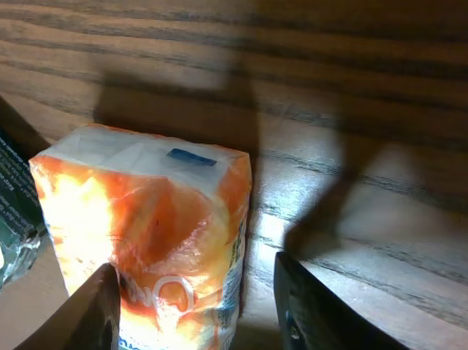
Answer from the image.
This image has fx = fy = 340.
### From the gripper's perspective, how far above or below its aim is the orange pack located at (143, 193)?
33 mm up

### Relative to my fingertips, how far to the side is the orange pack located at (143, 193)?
9 mm to the left

